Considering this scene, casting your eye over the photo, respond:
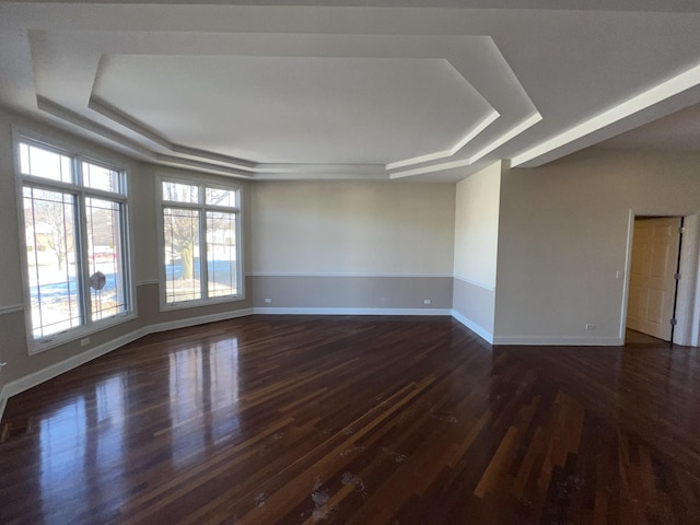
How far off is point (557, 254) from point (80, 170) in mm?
6489

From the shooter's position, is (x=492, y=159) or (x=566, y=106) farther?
(x=492, y=159)

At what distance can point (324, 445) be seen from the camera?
2244mm

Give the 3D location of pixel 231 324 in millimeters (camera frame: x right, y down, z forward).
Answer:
(-2191, 1141, 5535)

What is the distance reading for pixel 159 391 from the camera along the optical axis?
10.1 ft

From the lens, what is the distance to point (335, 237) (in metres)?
6.21

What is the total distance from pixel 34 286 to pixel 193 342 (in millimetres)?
1913

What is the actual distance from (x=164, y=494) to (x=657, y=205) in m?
6.46

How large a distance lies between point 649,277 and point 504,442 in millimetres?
4686

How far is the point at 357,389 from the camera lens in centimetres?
310

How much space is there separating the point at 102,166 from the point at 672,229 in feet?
27.4

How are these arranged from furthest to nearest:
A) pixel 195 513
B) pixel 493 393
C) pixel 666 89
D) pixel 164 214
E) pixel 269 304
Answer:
pixel 269 304 → pixel 164 214 → pixel 493 393 → pixel 666 89 → pixel 195 513

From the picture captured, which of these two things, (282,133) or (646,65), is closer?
(646,65)

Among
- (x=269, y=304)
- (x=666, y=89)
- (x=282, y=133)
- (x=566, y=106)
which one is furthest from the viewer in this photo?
(x=269, y=304)

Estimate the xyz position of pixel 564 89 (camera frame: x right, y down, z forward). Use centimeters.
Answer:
(164, -132, 229)

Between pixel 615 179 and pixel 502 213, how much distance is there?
164cm

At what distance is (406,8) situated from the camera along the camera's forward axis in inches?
58.8

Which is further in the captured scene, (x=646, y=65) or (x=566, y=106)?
(x=566, y=106)

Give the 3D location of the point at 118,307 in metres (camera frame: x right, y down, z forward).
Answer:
(-3.45, 0.68, 4.47)

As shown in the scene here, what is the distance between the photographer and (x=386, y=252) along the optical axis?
20.4 feet

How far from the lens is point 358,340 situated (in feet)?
15.3

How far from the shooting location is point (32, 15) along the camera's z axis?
1631 mm

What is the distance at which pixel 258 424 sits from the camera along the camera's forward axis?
250 cm
